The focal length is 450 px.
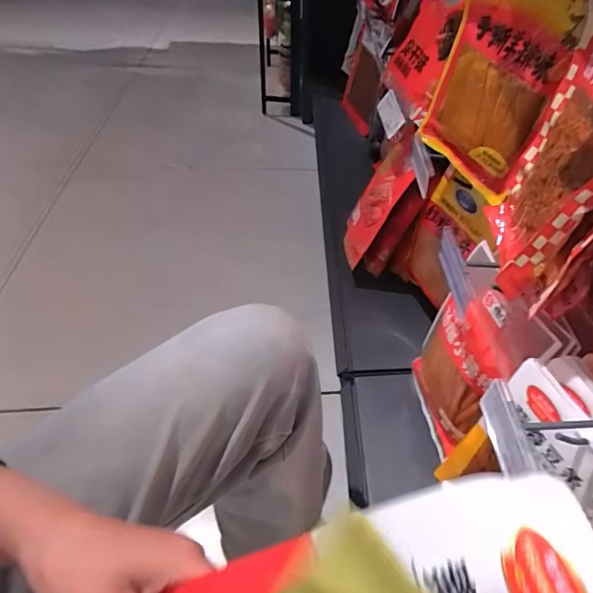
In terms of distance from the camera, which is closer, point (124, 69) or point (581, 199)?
point (581, 199)

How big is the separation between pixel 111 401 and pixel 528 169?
1.439ft

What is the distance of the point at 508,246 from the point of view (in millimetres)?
458

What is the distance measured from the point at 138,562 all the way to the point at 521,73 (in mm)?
548

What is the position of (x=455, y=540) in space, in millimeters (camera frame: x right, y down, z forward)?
(65, 97, 181)

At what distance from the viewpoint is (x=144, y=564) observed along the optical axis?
244 mm

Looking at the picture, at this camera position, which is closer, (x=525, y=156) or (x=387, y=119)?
(x=525, y=156)

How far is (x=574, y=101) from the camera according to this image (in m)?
0.37

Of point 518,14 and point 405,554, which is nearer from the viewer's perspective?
point 405,554

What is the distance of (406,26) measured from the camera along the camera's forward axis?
726 mm

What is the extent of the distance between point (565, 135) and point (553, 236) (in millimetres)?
103

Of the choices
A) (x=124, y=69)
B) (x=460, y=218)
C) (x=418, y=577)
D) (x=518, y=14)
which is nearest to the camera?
(x=418, y=577)

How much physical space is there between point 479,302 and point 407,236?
26.3cm

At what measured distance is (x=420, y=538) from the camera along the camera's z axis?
18.9 cm

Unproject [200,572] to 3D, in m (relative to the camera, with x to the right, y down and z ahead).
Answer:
(-0.044, 0.133, 0.241)

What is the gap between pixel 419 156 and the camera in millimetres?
569

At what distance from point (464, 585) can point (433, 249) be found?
60.3cm

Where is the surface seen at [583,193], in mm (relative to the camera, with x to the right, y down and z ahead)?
(222, -80, 316)

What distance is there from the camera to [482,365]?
0.52 meters

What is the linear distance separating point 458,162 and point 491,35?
0.499 ft

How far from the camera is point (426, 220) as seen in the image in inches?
27.63

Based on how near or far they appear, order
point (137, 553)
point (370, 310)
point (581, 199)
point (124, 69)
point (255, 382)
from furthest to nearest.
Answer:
point (124, 69)
point (370, 310)
point (255, 382)
point (581, 199)
point (137, 553)

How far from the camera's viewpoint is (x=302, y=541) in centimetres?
21.5
